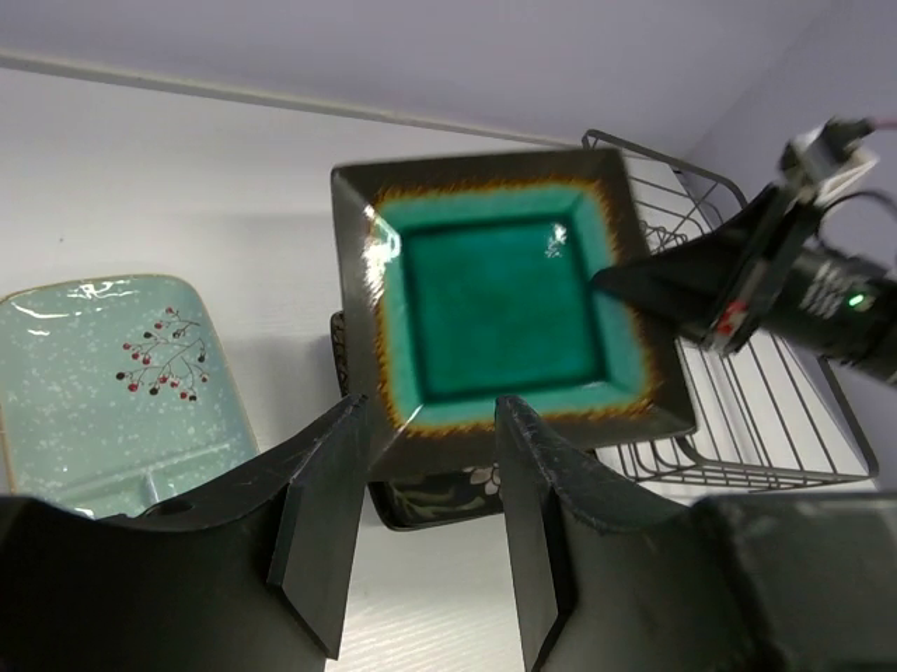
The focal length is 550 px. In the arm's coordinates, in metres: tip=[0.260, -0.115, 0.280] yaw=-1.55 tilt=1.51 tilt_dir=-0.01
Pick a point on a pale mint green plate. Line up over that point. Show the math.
Pale mint green plate: pixel (122, 416)
Going straight down, the gripper lands at: (284, 587)
Error right in the picture ~ -0.121 m
Error up in the picture ~ 0.095 m
Picture right, in the arm's axes = (cos(yaw), sin(yaw)) = (cos(-1.55), sin(-1.55)) = (0.021, -1.000)
Picture up, in the arm's axes = (-sin(yaw), cos(yaw)) = (1.000, 0.021)
Move = error right * picture right + error up * picture up = -0.121 * (0.021, -1.000) + 0.095 * (1.000, 0.021) = (0.092, 0.123) m
New position = tip + move = (0.260, -0.115) + (0.092, 0.123) = (0.352, 0.008) m
Length of the move = sqrt(0.092**2 + 0.123**2) = 0.154 m
Lined up before moving (within 0.02 m)? 0.154 >= 0.02, so no
